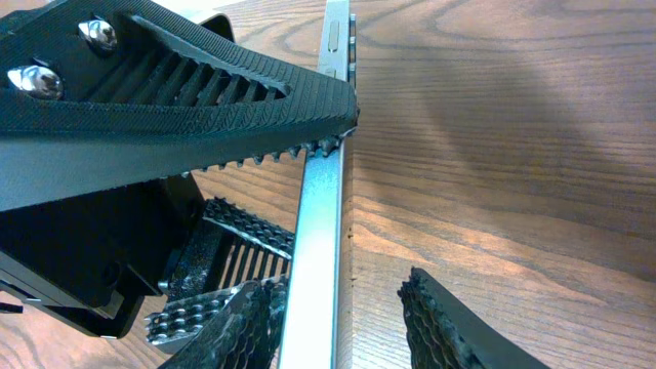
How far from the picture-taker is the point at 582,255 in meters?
0.217

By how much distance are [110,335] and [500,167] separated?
26.8 centimetres

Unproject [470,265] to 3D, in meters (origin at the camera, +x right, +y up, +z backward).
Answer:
(0.108, -0.061, -0.245)

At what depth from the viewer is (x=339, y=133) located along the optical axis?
0.228 ft

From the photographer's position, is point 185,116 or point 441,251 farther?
point 441,251

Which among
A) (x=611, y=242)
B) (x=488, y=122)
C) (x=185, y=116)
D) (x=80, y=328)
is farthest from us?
(x=488, y=122)

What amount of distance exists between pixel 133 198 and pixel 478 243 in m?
0.228

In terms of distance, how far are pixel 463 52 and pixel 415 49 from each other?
49mm

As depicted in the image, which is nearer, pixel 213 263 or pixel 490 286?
pixel 213 263

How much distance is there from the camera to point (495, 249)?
241 mm

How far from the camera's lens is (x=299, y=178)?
350mm

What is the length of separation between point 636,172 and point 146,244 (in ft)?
0.966

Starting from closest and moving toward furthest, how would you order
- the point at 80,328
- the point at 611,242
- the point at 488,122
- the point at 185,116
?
the point at 185,116 → the point at 80,328 → the point at 611,242 → the point at 488,122

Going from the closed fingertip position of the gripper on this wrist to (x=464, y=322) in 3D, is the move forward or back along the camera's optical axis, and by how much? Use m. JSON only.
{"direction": "back", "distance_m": 0.028}

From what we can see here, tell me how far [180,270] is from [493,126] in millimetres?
257

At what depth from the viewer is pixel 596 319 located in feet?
0.665

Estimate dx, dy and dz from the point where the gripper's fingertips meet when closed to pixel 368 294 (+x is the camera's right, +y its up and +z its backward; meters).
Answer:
(0.036, -0.056, -0.176)

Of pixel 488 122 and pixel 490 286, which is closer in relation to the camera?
pixel 490 286

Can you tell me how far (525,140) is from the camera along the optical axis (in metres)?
0.261

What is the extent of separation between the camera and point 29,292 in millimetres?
88

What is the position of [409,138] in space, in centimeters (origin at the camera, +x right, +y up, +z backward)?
(7.8, 4.1, -30.8)

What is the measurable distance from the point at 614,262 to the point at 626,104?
11.8cm

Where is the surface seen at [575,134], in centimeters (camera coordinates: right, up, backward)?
(18.7, 3.6, -24.6)

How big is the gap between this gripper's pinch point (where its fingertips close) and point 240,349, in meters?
0.027

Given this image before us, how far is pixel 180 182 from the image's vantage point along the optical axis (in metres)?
0.140

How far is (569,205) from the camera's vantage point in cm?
23.1

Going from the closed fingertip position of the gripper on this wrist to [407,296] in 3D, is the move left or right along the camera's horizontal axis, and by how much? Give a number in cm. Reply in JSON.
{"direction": "right", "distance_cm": 2.2}
